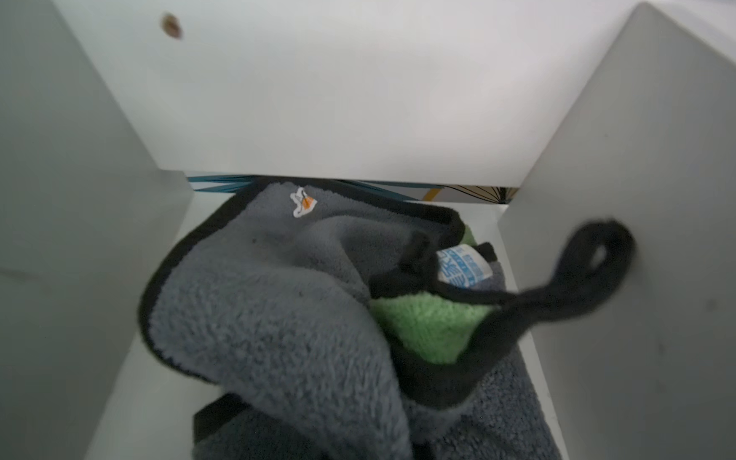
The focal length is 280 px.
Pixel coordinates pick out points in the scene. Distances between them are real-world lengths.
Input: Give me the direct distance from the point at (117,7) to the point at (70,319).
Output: 9.8cm
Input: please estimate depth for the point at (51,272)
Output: 9.3cm
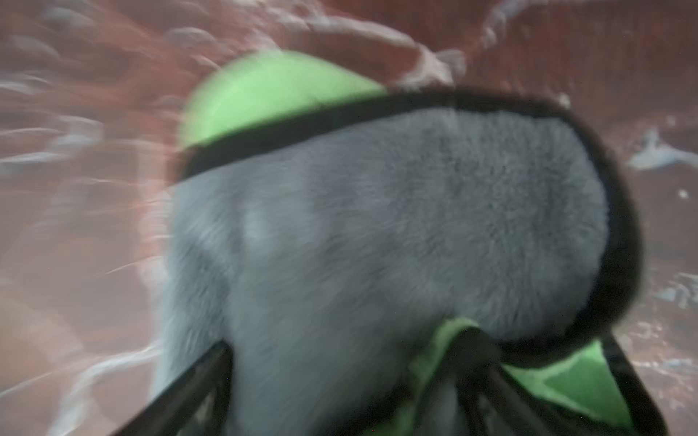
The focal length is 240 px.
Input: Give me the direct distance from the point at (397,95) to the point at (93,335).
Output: 17.4cm
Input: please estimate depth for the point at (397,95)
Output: 9.9cm
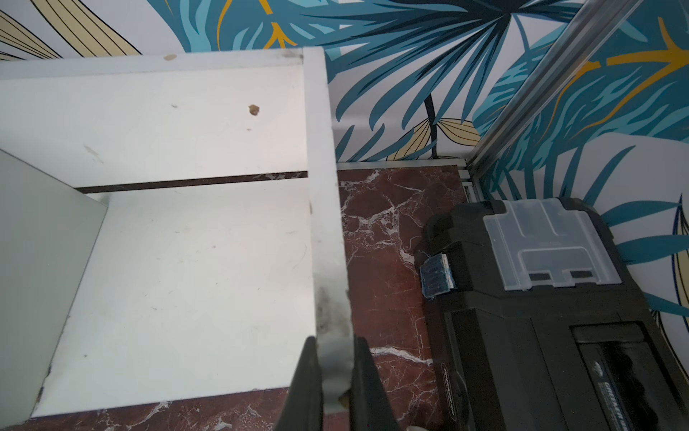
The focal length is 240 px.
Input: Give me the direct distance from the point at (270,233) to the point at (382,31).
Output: 29.8cm
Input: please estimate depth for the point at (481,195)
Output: 54.0cm
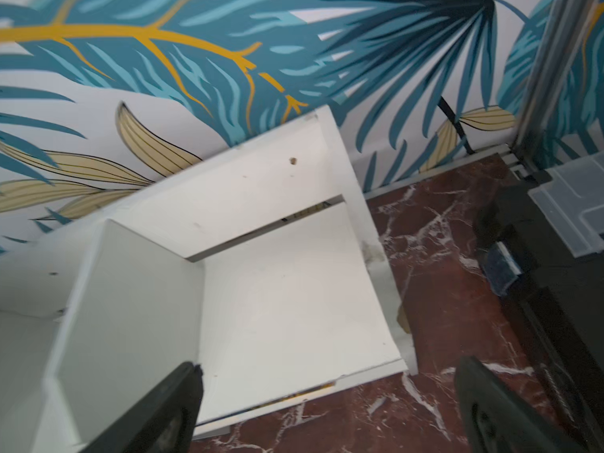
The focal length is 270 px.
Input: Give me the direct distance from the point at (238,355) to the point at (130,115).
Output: 36.6cm
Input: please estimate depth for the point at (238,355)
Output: 25.4cm
